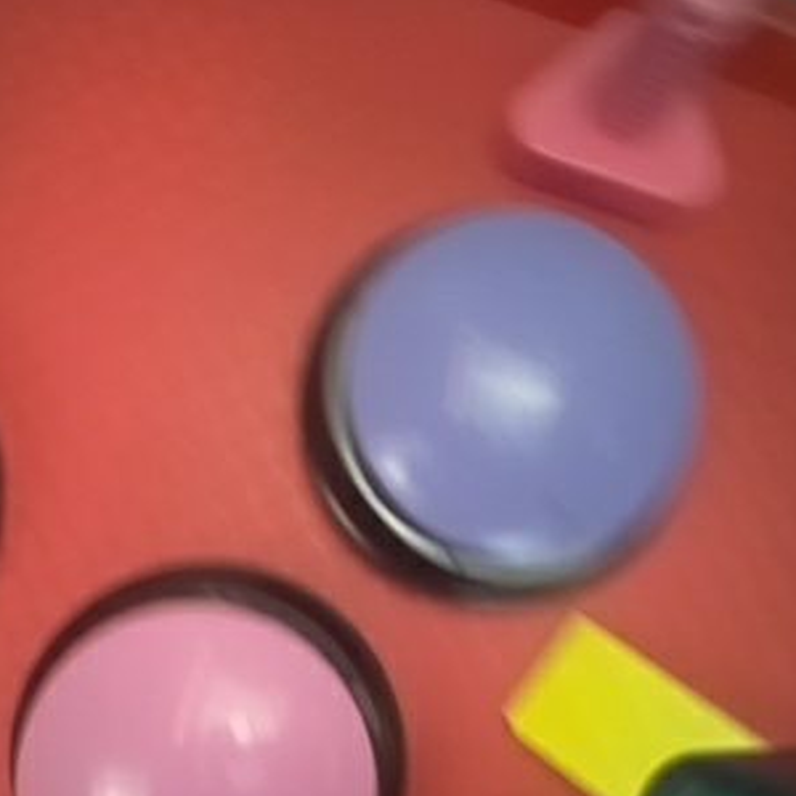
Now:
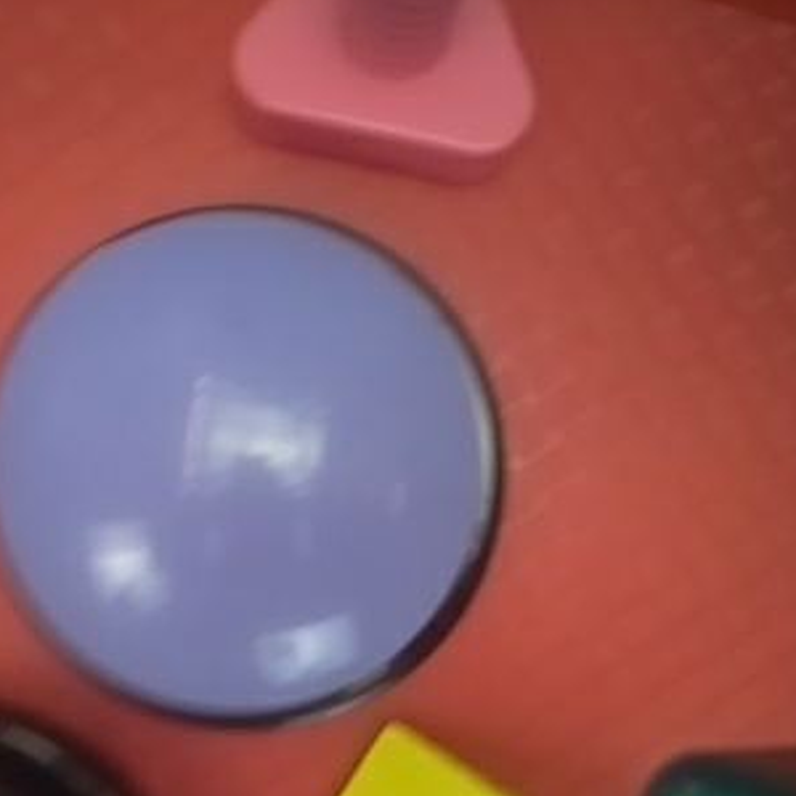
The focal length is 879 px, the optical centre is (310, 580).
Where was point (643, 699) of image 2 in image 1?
[770, 634]
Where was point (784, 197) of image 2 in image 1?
out of view
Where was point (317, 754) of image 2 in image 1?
[515, 650]
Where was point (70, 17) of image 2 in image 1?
[373, 68]
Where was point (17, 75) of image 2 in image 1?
[328, 103]
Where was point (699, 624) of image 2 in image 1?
out of view
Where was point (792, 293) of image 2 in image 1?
out of view
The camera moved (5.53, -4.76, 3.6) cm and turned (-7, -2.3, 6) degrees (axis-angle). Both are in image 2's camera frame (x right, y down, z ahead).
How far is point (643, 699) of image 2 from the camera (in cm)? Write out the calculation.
Same point in image 1: (770, 634)
Lens distortion: too large to triangulate
Depth by eye ≈ 17.0 cm
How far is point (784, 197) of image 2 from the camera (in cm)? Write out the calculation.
Same point in image 1: out of view, so can't triangulate
Depth by eye ≈ 16.3 cm
